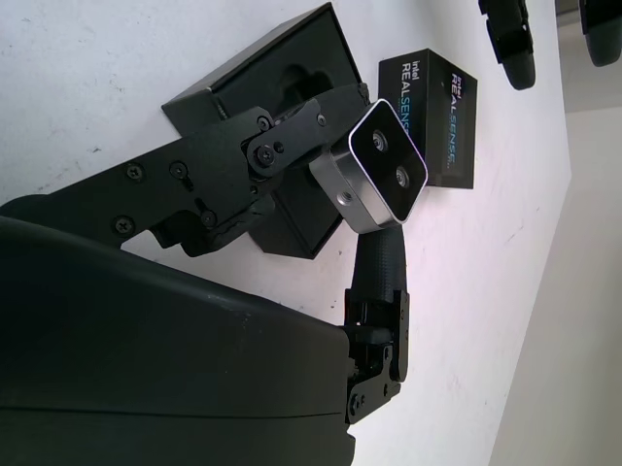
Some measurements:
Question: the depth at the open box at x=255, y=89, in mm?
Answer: Its depth is about 153 mm.

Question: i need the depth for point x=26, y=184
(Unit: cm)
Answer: 14.0 cm or so.

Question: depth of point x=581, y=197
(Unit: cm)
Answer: 74.2 cm, roughly.

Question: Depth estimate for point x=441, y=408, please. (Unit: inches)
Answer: About 15.7 in.

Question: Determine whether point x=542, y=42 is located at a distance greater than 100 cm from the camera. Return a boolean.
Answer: false

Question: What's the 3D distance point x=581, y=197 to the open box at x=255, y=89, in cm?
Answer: ~80.0 cm

